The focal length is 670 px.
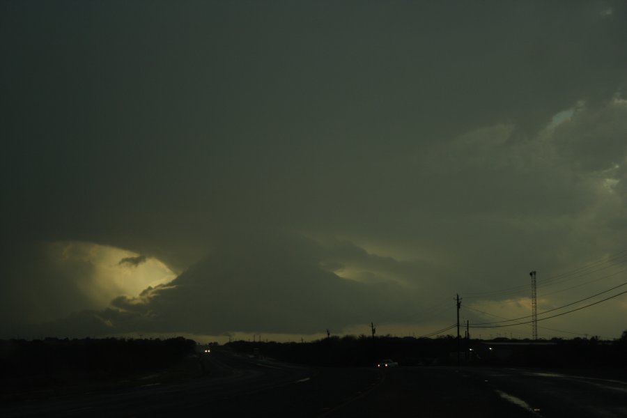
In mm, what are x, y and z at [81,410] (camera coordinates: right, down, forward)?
(-8335, 7257, 23938)

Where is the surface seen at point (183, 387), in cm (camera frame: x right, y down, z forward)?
(-788, 1084, 4034)

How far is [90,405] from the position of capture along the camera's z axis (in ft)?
87.0

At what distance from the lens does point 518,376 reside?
160 ft

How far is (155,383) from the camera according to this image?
47.0 meters

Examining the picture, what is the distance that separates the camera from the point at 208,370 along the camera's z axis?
240 ft

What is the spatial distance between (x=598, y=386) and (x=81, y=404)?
2597 centimetres

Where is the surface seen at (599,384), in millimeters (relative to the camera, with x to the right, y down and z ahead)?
(15799, 9718, 36750)

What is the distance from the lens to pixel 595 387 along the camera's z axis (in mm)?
34125

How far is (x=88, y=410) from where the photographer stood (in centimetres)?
2389

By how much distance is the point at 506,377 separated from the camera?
46281 mm

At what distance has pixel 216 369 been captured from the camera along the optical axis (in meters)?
77.4

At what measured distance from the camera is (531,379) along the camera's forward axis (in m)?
43.7

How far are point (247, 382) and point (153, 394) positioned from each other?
1334 centimetres
